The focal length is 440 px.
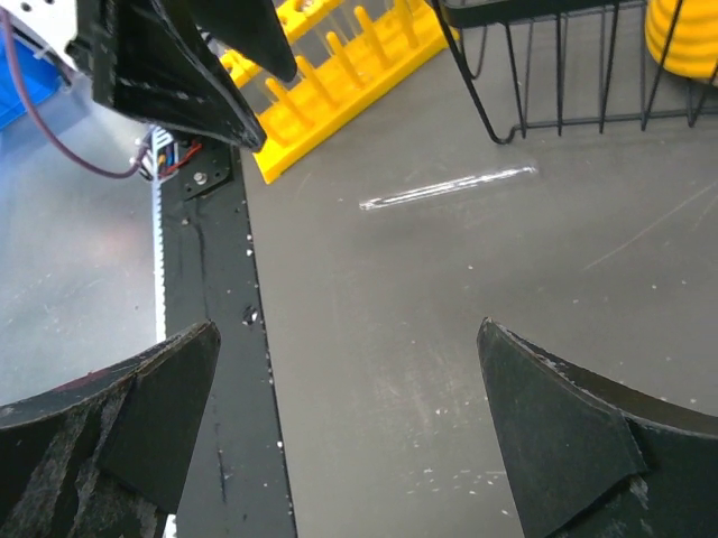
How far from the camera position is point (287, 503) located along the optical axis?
0.344 m

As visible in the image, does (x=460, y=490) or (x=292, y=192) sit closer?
(x=460, y=490)

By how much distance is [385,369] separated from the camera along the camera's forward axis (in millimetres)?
346

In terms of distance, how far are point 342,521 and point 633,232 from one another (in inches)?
11.58

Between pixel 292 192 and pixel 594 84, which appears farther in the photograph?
pixel 292 192

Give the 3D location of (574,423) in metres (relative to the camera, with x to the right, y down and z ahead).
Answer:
(0.042, 0.029, 0.085)

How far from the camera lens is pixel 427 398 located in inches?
12.82

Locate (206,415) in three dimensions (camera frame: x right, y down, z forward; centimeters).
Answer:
(-13.8, 13.0, 39.9)

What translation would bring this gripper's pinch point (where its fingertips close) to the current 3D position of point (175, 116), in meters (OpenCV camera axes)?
(-0.096, -0.105, 0.088)

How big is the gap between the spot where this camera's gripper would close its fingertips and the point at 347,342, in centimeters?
22.1

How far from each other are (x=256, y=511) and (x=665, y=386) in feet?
1.017

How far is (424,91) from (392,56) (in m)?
0.049

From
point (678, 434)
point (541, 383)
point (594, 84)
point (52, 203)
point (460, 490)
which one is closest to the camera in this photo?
point (678, 434)

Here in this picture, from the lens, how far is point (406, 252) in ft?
1.213

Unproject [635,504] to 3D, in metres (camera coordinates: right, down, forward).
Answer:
(0.043, 0.036, 0.067)

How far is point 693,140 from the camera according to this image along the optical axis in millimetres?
303

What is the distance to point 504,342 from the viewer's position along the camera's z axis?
0.125m

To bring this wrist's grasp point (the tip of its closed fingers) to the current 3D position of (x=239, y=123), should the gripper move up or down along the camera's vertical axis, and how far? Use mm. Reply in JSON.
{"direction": "up", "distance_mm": 101}

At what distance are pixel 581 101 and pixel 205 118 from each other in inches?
11.18

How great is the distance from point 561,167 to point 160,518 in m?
0.339

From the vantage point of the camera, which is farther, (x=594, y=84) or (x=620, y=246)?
(x=594, y=84)

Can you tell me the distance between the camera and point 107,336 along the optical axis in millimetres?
485

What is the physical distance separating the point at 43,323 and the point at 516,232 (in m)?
0.562

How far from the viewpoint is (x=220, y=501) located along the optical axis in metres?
0.366

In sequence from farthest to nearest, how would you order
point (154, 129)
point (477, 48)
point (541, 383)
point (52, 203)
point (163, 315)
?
point (52, 203) > point (154, 129) > point (163, 315) > point (477, 48) > point (541, 383)

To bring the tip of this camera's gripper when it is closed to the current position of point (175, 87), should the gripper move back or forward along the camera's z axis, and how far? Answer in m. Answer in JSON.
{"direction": "forward", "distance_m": 0.073}

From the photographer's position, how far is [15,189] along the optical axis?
678 millimetres
